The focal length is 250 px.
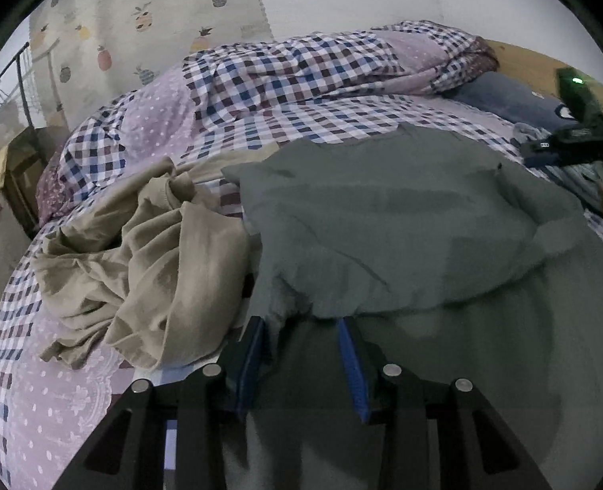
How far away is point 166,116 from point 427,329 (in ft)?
2.252

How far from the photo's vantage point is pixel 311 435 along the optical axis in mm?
86

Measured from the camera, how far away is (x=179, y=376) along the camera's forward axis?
0.117 meters

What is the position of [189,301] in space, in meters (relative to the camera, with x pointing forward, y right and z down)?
(0.135, -0.068, 0.034)

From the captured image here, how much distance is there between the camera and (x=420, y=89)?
2.207ft

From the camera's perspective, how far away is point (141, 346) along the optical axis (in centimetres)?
12.9

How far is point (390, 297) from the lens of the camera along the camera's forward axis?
136mm

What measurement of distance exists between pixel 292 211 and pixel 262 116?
459 mm

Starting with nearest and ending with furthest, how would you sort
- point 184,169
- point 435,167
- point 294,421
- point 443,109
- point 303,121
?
point 294,421
point 435,167
point 184,169
point 303,121
point 443,109

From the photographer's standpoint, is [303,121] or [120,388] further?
[303,121]

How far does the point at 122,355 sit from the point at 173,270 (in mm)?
77

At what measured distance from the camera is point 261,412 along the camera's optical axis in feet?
0.318

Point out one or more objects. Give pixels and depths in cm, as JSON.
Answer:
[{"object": "crumpled beige cloth", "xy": [145, 264], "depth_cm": 15.5}, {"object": "checked bed cover", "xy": [288, 116], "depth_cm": 52.4}, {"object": "grey-green cotton garment", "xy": [404, 224], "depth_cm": 18.0}]

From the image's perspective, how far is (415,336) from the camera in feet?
0.387

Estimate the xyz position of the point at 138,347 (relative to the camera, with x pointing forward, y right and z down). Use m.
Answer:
(0.130, -0.113, 0.068)

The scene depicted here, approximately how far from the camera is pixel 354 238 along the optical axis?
171 mm

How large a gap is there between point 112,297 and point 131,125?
1.872 ft

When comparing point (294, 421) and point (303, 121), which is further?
point (303, 121)
